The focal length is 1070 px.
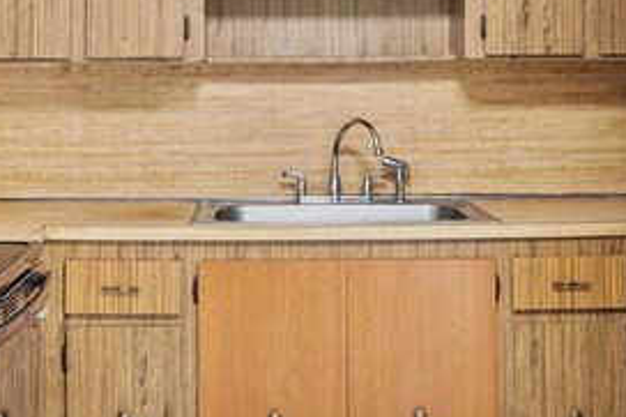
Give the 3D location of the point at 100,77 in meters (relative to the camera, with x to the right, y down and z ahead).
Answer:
(-0.70, -0.43, 3.49)

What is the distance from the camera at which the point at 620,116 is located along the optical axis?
3575 millimetres

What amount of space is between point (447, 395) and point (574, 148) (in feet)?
3.36

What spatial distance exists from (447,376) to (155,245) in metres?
0.88

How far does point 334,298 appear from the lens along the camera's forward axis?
2.97m

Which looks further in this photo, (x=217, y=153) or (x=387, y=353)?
(x=217, y=153)

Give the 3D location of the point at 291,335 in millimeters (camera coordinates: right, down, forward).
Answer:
(-62, 343, 2978)

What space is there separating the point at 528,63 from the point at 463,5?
1.31ft

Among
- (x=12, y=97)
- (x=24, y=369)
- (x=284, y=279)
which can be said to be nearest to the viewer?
(x=24, y=369)

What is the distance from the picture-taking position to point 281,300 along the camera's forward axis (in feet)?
9.73

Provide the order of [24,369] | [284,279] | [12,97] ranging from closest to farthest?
1. [24,369]
2. [284,279]
3. [12,97]

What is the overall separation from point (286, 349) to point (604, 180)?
1.29 meters

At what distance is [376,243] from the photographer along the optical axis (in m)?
2.97

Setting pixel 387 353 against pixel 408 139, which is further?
pixel 408 139

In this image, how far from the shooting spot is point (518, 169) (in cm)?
358

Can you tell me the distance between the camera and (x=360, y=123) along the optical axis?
139 inches

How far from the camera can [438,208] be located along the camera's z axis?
11.3ft

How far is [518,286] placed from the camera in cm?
301

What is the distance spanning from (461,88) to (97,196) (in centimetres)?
126

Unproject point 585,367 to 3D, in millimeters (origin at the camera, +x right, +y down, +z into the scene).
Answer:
(751, 433, 3053)

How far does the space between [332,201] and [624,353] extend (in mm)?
1003

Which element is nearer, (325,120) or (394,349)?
(394,349)

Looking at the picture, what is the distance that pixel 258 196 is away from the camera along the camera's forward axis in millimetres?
3548
